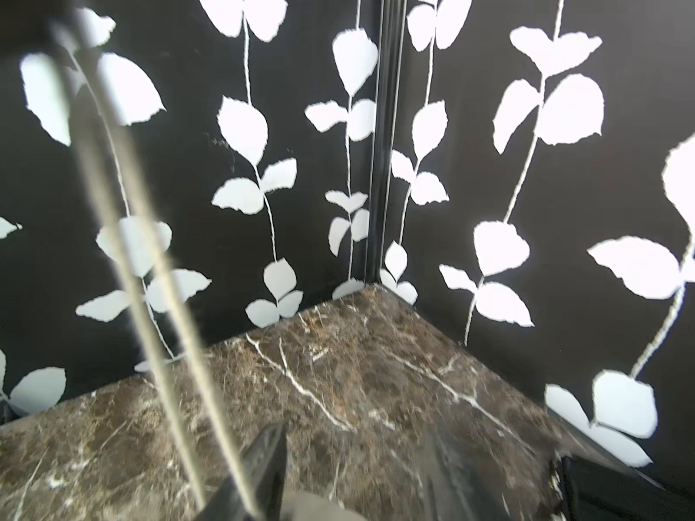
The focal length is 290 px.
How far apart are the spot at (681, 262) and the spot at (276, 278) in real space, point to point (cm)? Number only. 63.9
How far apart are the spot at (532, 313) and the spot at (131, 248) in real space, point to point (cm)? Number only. 67.6
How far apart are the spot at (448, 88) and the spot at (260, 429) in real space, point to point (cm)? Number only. 61.2
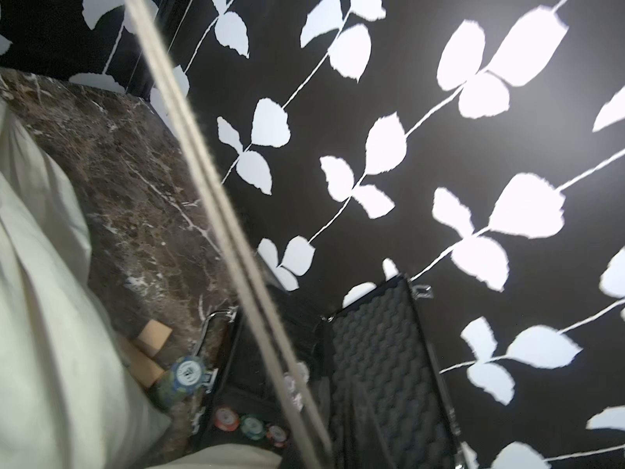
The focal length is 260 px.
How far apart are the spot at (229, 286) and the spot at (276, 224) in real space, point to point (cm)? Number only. 17.4
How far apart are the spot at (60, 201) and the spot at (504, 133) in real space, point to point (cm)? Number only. 60.8
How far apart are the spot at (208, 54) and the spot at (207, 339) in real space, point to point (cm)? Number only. 55.0
